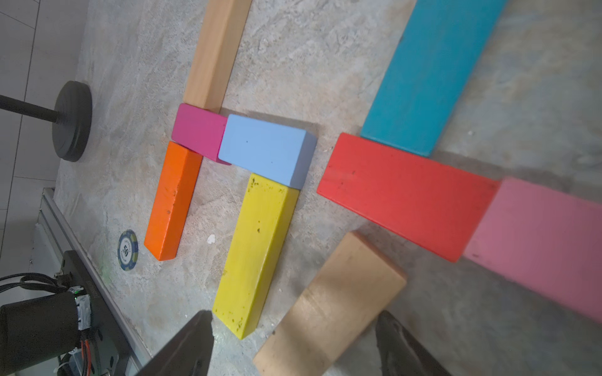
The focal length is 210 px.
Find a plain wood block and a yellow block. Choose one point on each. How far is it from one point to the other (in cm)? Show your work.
Plain wood block: pixel (358, 281), depth ≈ 9.2 cm
Yellow block: pixel (270, 200), depth ≈ 11.8 cm
Gap in the image plane ≈ 5.2 cm
Depth gap = 11.8 − 9.2 = 2.6 cm
Total distance = √(gap in the image plane² + depth gap²) = √(5.2² + 2.6²) = 5.8 cm
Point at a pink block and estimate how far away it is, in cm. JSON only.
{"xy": [536, 240], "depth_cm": 6.5}
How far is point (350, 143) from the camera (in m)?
0.096
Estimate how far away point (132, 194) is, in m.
0.234
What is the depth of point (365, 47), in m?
0.109
